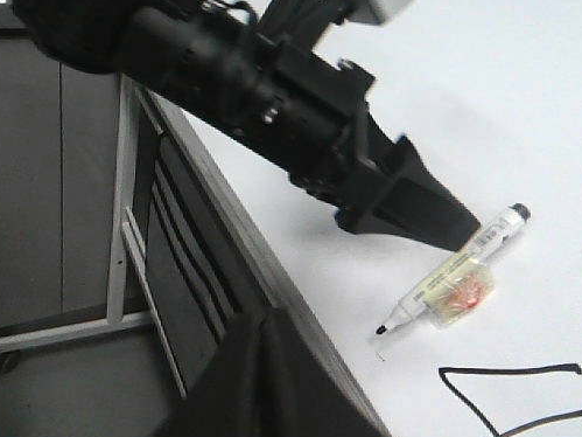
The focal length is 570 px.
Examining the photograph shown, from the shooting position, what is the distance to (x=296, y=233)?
50.3 centimetres

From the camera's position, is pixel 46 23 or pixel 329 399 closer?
pixel 329 399

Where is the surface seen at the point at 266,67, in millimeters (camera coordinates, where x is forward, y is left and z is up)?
(289, 13, 77)

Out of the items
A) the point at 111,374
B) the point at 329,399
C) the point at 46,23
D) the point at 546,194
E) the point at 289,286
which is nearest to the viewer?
the point at 329,399

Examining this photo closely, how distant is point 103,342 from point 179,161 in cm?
84.5

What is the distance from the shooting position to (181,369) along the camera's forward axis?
0.89m

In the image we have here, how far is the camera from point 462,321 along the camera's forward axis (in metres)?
0.40

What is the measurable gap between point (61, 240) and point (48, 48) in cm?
96.2

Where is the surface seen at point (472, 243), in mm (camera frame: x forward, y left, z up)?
(404, -126, -17)

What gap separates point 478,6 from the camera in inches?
20.59

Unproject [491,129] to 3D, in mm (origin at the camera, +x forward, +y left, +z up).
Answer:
(458, -158, 71)

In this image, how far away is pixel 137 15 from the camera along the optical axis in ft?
0.90

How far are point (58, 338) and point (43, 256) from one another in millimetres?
254

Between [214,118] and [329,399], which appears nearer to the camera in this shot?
[329,399]

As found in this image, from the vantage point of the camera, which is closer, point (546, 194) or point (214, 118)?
point (214, 118)

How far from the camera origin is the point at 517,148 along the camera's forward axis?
1.438 feet

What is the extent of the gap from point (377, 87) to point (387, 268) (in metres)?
0.19

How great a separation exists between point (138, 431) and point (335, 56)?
41.38 inches

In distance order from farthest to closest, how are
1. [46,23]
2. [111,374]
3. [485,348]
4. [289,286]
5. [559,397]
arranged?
[111,374], [289,286], [485,348], [559,397], [46,23]

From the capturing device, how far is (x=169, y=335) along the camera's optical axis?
91.5 cm

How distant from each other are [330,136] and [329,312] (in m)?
0.19

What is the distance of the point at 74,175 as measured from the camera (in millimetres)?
1079

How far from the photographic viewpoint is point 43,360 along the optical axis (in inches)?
55.35
